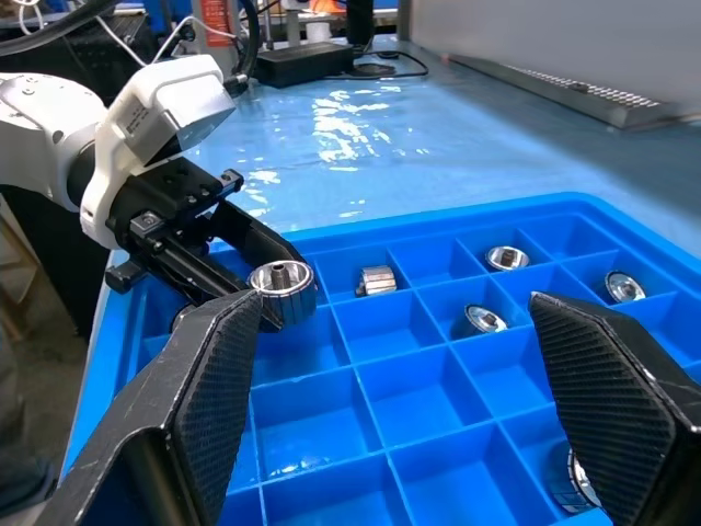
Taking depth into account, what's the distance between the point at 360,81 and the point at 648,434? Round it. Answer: 89 cm
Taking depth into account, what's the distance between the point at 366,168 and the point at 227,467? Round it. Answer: 47 cm
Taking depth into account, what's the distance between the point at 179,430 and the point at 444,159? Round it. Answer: 52 cm
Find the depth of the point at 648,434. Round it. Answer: 6 cm
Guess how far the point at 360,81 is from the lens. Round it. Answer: 86 cm
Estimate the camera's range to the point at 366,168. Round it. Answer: 52 cm
